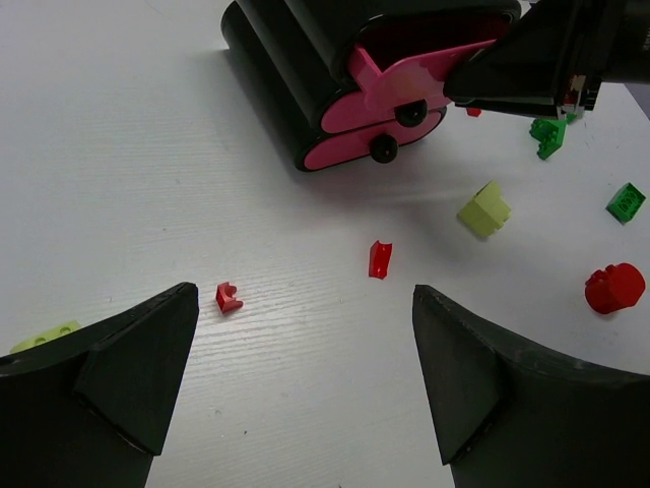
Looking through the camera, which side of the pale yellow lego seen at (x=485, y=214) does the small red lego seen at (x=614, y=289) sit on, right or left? right
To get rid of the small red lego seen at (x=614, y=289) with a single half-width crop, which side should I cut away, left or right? right
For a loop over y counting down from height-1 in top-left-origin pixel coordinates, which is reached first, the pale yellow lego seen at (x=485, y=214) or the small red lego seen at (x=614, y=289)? the small red lego
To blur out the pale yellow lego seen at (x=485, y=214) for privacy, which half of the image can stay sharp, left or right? left
